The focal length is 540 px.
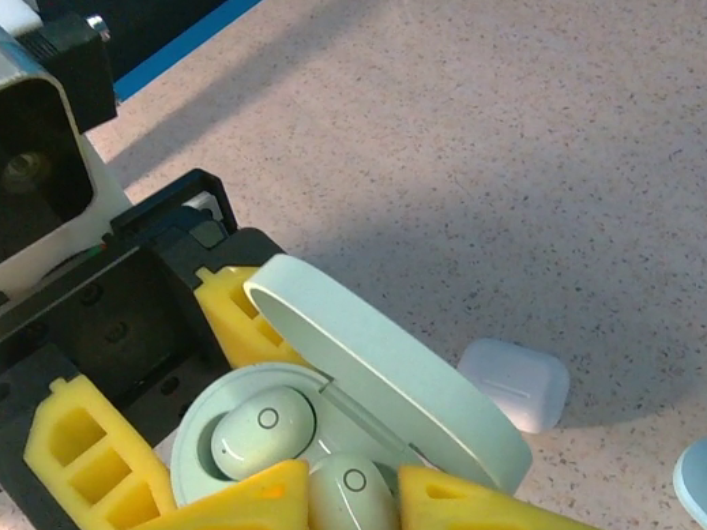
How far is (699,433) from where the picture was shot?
0.862ft

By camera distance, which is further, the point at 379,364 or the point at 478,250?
the point at 478,250

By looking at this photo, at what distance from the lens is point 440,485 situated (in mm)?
79

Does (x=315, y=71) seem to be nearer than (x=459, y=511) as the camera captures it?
No

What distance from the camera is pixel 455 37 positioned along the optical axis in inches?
19.59

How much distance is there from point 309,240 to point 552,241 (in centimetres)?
17.2

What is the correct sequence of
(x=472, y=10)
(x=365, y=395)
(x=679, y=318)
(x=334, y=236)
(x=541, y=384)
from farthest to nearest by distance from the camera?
(x=472, y=10)
(x=334, y=236)
(x=679, y=318)
(x=541, y=384)
(x=365, y=395)

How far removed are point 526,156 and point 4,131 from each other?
35.9 cm

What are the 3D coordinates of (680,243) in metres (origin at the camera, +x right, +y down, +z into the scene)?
(0.199, -0.013, 0.324)

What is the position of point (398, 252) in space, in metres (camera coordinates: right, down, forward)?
(0.032, -0.008, 0.377)

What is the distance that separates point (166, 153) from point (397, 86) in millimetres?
227

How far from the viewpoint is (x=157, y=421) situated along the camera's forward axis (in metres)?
0.164

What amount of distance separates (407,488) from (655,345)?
269 mm

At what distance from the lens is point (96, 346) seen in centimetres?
14.3

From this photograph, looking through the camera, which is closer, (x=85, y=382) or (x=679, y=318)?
(x=85, y=382)

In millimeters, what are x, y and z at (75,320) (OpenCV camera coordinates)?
(-71, 14, 134)

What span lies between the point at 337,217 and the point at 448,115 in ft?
0.420

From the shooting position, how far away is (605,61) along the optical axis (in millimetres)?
429

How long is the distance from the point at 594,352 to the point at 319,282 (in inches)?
10.15

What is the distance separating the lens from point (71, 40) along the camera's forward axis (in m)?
0.108

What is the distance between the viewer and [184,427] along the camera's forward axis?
10.8cm

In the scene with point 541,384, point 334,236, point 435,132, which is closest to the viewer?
point 541,384

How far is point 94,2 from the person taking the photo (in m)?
0.589
